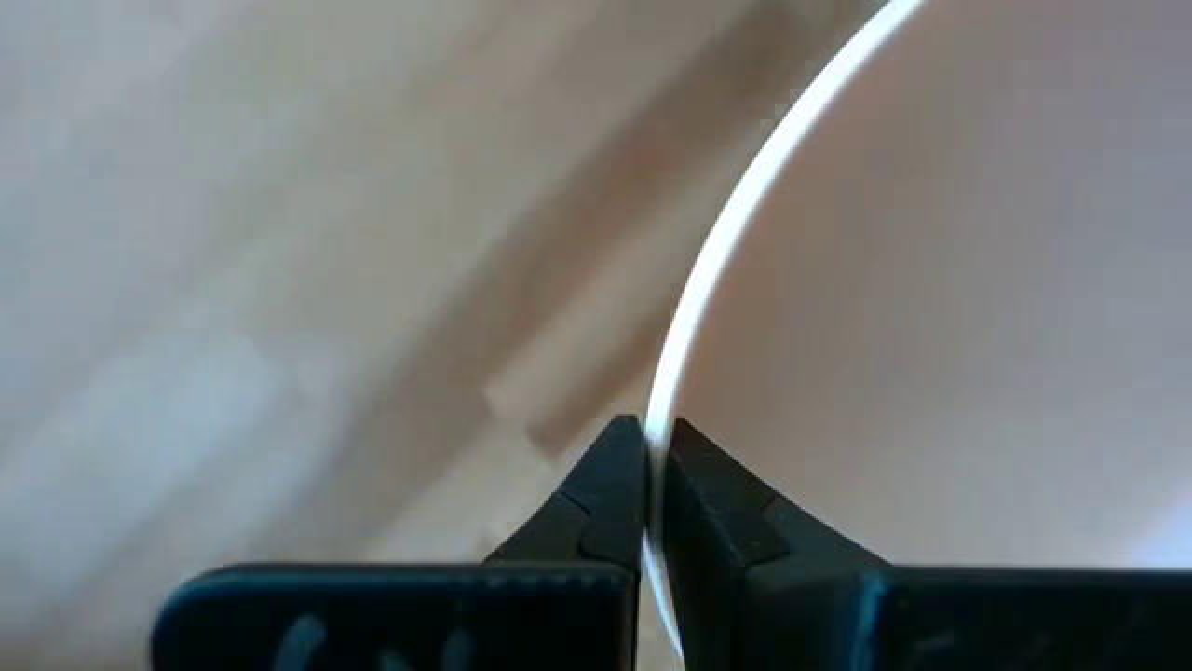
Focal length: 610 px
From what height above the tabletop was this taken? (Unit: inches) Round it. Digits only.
10
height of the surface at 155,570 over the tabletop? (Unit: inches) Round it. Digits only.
0
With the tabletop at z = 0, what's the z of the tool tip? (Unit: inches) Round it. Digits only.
6
